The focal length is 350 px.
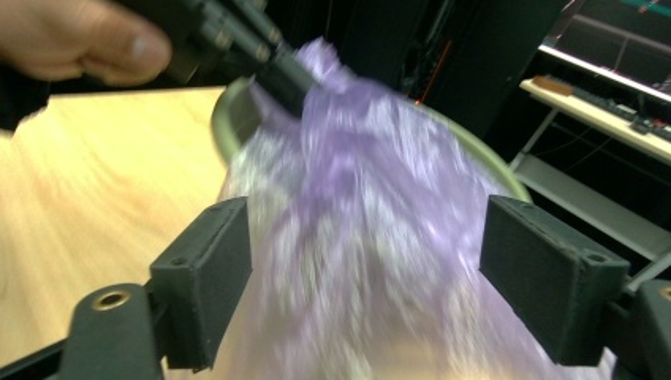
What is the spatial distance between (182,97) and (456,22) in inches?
68.52

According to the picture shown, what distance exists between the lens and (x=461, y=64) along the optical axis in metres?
1.811

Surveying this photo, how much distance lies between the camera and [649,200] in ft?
5.286

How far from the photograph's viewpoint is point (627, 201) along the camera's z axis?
65.56 inches

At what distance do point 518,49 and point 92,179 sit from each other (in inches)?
64.23

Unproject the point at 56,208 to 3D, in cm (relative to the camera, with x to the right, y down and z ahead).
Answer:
(-28.3, 1.9, 34.6)

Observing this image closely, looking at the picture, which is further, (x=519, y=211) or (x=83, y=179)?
(x=83, y=179)

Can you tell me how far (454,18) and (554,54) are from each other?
0.564 m

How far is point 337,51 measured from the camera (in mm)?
1574

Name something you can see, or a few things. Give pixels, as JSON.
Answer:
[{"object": "loose bag", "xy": [356, 182]}]

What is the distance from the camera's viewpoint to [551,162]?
1.825 m

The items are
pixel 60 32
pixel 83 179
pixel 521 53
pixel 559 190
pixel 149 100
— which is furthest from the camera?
pixel 559 190

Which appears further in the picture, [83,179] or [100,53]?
[83,179]

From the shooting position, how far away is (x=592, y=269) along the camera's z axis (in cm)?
6.5

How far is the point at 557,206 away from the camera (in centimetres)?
192.0

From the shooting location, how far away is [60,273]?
0.972 feet

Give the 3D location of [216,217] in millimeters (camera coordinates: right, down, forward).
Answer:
(-29, 7, 85)

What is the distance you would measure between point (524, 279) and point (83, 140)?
1.707 ft
